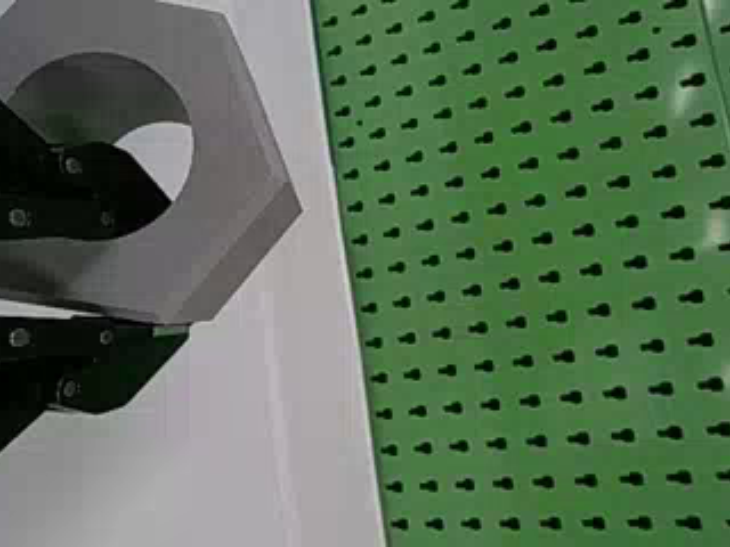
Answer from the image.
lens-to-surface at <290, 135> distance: 65.7 centimetres
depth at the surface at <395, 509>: 66.0 centimetres
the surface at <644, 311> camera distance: 55.6 centimetres
